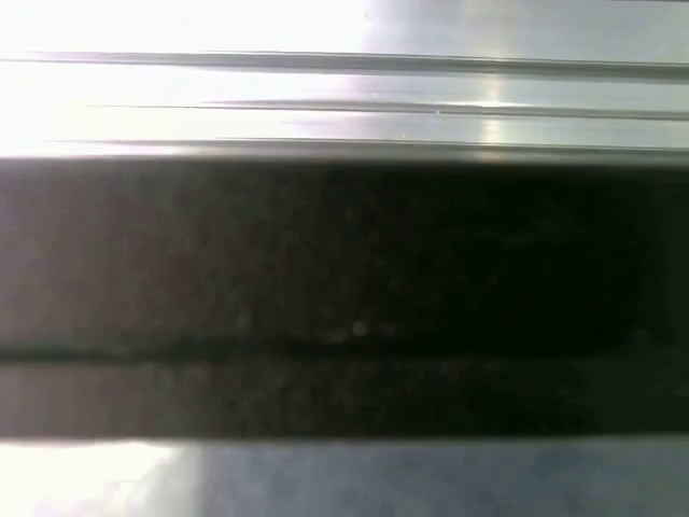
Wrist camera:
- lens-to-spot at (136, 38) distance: 18.8 cm
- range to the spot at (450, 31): 19.3 cm
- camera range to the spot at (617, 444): 16.6 cm
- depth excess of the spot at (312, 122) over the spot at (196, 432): 3.8 cm
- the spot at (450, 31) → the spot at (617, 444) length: 18.8 cm
